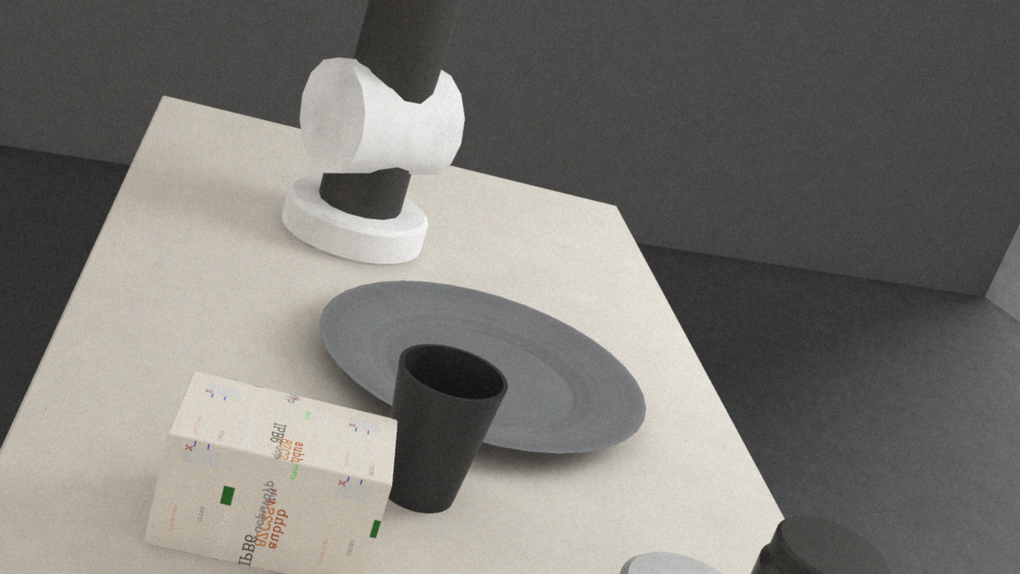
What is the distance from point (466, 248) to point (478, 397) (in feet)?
1.465

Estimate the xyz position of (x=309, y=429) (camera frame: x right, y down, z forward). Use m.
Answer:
(-0.115, 0.081, 0.730)

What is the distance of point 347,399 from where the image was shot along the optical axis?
92.6 cm

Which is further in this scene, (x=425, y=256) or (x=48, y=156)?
(x=48, y=156)

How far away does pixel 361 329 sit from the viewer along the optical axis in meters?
1.011

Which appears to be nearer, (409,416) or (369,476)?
(369,476)

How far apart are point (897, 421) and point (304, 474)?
9.348 ft

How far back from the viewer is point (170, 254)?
1.060 meters

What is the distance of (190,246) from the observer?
1.085m

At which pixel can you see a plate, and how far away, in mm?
[517, 338], 1093 mm

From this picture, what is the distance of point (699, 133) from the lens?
3898mm

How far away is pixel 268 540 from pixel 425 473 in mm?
124

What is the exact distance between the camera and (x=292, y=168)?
4.376 ft

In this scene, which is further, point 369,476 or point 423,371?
point 423,371

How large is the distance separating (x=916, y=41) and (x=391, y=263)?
3.240 m

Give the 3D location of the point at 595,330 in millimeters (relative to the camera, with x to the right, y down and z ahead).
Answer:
(79, 40, 1178)

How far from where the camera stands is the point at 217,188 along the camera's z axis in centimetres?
122.3

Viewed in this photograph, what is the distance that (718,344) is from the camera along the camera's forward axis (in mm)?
3429
